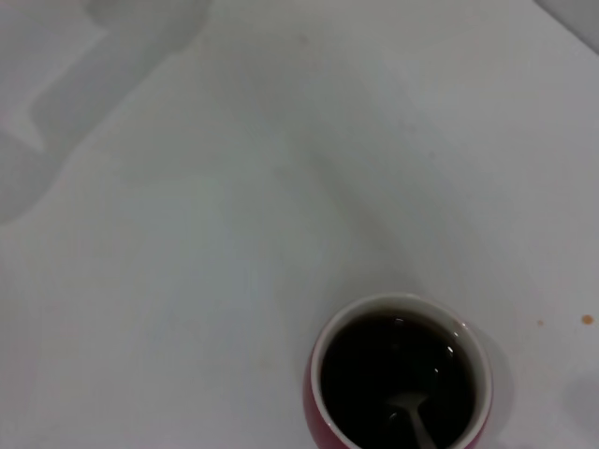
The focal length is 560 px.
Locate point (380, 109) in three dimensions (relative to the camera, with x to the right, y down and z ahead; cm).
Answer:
(5.5, -8.6, 41.9)

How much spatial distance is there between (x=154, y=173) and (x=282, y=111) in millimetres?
103

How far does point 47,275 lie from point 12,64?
0.193 m

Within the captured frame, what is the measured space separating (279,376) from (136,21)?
31.6cm

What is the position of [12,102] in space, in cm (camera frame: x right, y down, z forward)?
(-22.6, -9.5, 44.1)

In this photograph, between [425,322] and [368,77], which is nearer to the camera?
[425,322]

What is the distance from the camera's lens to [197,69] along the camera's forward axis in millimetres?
445

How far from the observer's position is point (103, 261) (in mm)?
378

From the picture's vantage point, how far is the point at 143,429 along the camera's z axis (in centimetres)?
33.0

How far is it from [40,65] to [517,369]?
41.4cm

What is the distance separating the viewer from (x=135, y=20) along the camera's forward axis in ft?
1.549

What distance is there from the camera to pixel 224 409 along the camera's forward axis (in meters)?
0.333

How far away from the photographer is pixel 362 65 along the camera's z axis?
1.435ft

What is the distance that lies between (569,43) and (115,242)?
36.5 centimetres

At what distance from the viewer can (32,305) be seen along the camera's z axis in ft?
1.205

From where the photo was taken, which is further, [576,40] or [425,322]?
[576,40]

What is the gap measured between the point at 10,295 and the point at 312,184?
0.211 metres

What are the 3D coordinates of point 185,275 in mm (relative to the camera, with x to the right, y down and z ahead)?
(-78, 32, 370)

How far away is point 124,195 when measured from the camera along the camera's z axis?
399mm

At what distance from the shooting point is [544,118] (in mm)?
407
